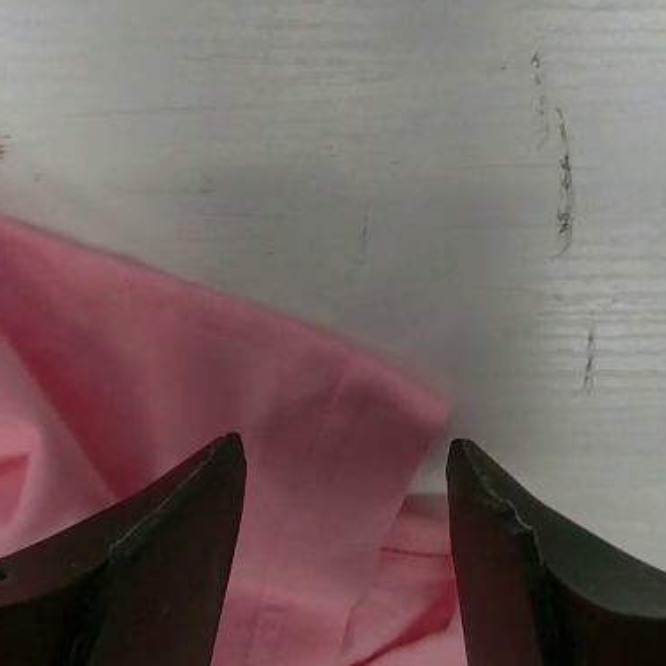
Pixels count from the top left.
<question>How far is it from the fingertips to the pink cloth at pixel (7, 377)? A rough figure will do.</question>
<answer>7 cm</answer>
